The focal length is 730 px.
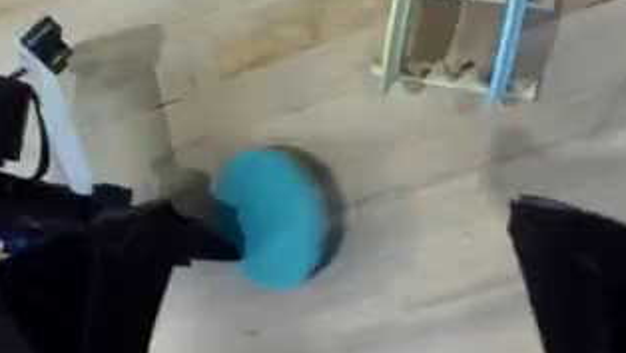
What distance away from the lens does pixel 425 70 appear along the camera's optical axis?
0.556m

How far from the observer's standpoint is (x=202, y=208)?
0.633 meters

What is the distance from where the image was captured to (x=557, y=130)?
21.06 inches

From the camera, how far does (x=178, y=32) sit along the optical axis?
64.0cm

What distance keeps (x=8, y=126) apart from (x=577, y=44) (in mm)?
416

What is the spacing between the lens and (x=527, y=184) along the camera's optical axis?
0.542 m

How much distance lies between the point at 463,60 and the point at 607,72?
0.344 feet

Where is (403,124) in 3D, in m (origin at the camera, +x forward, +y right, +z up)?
(0.574, 0.072, 0.041)

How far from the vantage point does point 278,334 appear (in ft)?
2.003

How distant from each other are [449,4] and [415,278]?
0.705ft

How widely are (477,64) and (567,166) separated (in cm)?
10.2

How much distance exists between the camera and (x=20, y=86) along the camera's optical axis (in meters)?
0.532

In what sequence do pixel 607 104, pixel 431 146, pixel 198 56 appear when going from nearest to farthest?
1. pixel 607 104
2. pixel 431 146
3. pixel 198 56

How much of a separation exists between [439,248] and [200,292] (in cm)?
21.2

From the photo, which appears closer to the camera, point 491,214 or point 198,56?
point 491,214

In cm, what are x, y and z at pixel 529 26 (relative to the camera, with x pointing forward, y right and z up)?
(54.1, 16.3, 11.3)

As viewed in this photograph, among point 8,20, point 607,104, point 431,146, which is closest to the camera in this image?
point 607,104

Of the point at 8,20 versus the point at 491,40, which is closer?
the point at 491,40

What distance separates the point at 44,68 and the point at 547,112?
36.8 cm

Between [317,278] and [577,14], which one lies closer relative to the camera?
[577,14]

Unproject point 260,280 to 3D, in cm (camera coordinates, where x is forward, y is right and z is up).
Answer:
(60.6, -4.3, -8.6)

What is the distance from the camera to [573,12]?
1.740ft

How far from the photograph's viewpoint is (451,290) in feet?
1.845
